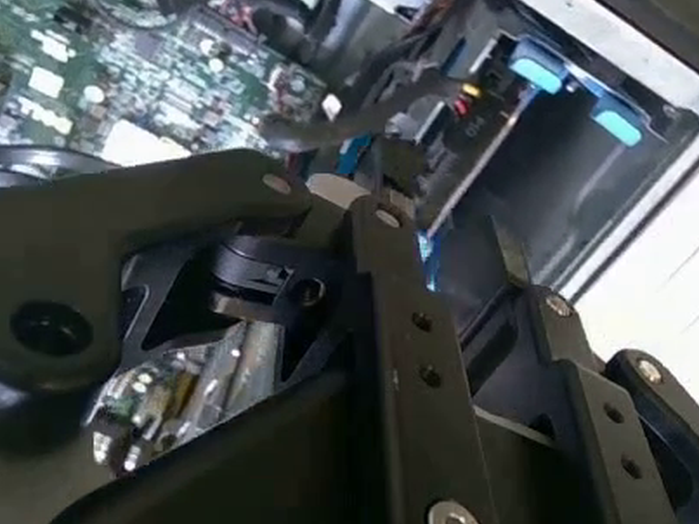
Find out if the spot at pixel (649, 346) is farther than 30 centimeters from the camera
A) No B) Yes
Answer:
B) Yes
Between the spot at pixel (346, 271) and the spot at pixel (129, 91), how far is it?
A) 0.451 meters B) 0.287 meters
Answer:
B) 0.287 meters
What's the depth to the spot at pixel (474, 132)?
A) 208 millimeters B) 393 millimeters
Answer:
A) 208 millimeters
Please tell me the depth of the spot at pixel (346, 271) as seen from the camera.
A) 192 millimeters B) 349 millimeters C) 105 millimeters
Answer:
C) 105 millimeters
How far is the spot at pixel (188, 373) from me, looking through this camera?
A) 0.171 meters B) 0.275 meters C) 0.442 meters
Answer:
C) 0.442 meters
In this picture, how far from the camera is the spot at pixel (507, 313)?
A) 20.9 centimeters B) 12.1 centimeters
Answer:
B) 12.1 centimeters
